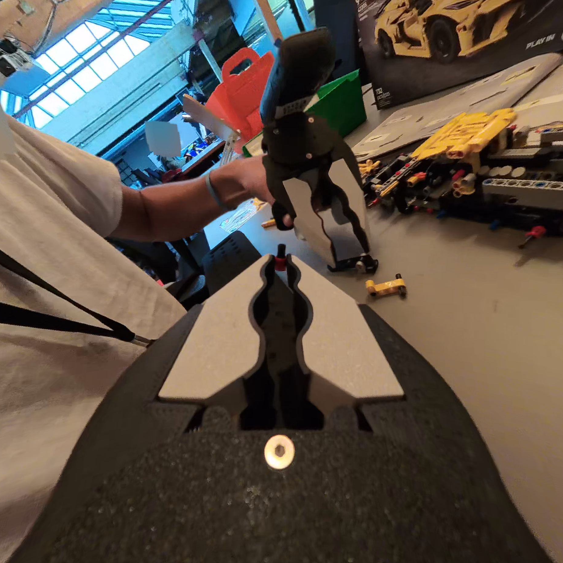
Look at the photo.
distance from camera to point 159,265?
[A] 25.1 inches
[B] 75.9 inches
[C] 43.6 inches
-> [C]
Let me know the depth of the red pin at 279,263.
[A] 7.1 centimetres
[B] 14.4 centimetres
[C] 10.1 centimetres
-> [B]
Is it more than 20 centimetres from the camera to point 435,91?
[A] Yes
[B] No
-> [A]
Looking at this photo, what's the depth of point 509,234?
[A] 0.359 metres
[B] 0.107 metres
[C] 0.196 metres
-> [C]
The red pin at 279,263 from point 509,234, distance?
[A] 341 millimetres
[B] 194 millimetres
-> [B]
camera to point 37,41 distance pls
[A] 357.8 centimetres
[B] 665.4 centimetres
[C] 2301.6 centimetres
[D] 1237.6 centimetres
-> [A]
